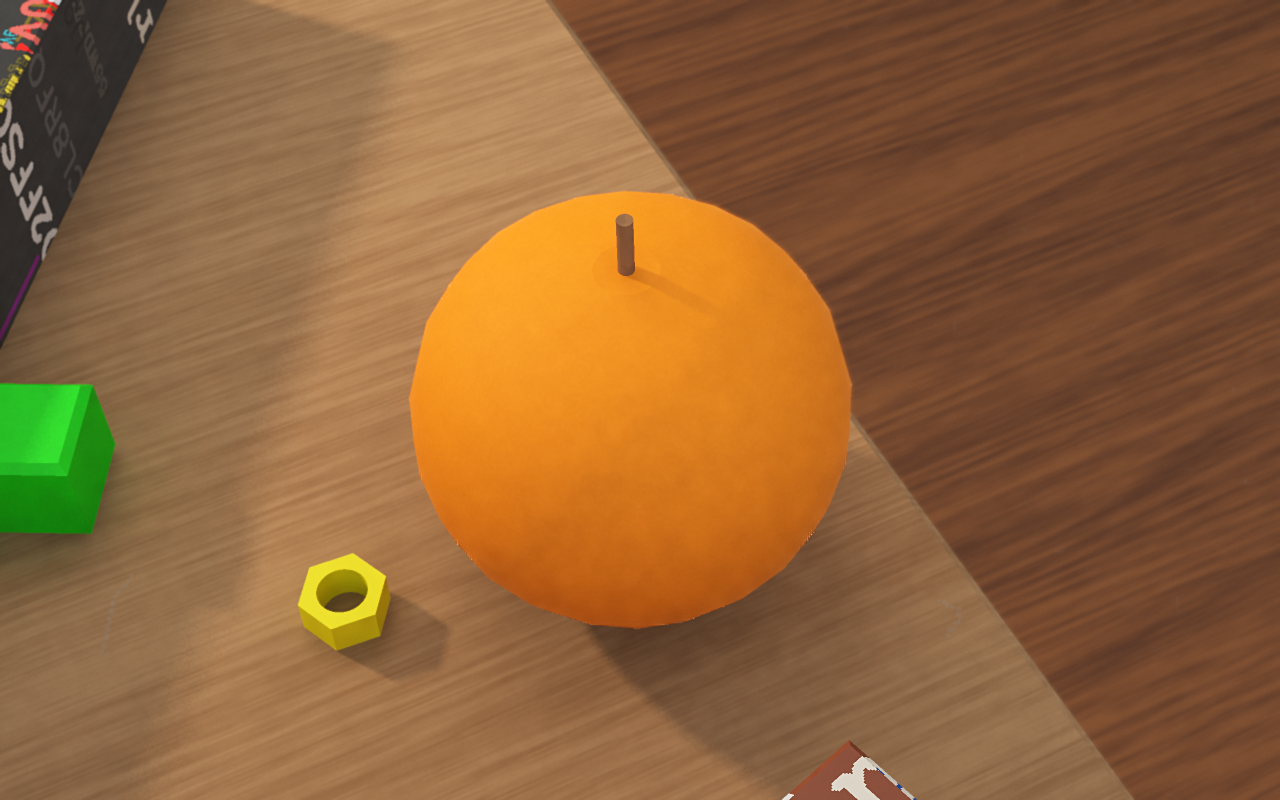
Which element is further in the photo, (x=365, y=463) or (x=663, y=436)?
(x=365, y=463)

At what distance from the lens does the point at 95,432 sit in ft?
1.052

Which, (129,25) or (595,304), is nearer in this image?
(595,304)

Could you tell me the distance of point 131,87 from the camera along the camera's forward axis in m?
0.393

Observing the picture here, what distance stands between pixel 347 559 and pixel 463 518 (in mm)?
39

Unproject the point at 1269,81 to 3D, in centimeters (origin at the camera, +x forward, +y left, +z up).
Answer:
(139.3, -46.7, 23.6)

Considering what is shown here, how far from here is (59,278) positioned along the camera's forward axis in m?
0.359

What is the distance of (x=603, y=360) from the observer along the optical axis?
26.3 centimetres

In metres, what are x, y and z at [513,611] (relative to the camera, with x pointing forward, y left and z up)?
(0.310, 0.021, -0.035)

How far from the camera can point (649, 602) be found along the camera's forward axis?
276mm

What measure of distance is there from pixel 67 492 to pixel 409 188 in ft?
0.321

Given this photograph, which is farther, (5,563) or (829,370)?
(5,563)

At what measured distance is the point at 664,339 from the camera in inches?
10.42

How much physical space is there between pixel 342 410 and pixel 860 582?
0.321 feet

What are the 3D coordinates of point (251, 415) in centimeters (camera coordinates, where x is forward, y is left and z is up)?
(33.7, 7.0, -0.3)

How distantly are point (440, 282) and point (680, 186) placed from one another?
52mm

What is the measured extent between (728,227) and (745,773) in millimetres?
84

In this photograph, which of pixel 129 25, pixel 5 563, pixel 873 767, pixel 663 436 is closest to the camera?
pixel 873 767

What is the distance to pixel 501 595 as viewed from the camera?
31.2cm

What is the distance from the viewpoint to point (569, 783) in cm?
29.0

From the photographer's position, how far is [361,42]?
401 mm

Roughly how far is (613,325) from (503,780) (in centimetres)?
7.6

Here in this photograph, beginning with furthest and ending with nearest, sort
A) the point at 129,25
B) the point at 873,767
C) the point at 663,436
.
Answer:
the point at 129,25, the point at 663,436, the point at 873,767
